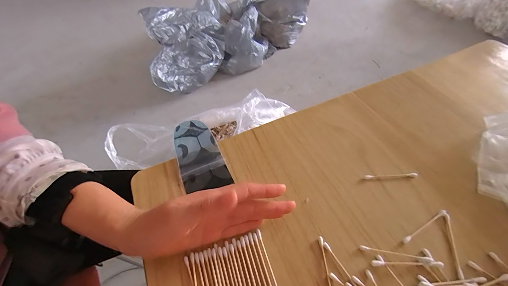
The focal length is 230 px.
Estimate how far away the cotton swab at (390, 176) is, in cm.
30.3
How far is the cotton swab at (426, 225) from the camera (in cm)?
26.3
